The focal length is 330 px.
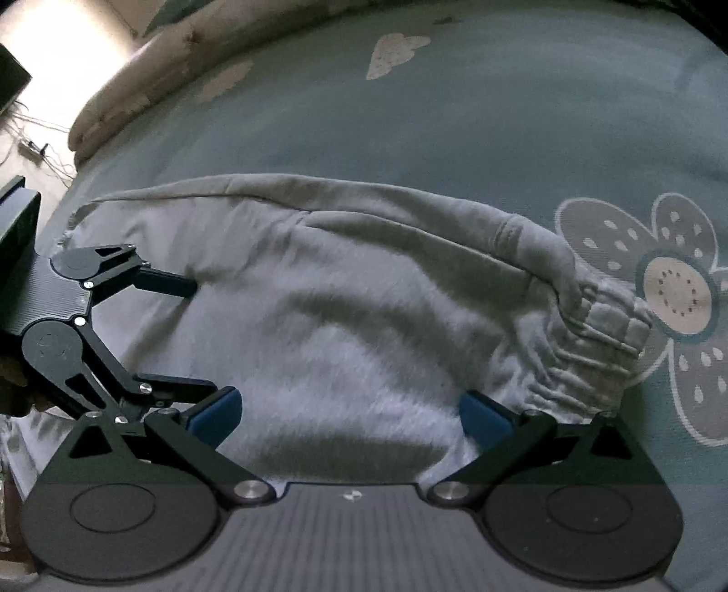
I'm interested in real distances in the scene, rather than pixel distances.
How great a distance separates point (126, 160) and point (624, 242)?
0.735 m

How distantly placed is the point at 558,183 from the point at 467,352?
109 mm

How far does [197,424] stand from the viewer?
0.092 metres

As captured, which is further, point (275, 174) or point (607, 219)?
point (275, 174)

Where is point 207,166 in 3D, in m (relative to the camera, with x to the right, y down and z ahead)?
(-0.153, -0.155, 0.312)

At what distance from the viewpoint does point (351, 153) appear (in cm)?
22.3

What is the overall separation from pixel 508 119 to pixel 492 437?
0.200 meters

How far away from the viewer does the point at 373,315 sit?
165 millimetres

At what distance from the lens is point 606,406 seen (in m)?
0.105

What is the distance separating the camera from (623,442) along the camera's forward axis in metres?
0.061

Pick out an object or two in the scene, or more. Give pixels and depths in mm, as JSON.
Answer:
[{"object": "blue-grey flowered bedspread", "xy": [455, 114], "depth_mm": 202}, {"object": "gathered elastic waistband", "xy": [600, 337], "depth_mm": 116}]

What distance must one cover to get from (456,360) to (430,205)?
0.288 ft

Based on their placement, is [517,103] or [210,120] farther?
[210,120]

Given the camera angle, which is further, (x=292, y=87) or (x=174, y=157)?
(x=174, y=157)

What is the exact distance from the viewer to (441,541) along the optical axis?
0.141 ft

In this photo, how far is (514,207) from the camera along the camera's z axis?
0.516 feet

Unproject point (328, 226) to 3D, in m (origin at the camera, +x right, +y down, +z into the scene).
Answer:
(-0.014, -0.053, 0.201)

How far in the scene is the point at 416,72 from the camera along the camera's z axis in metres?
0.242
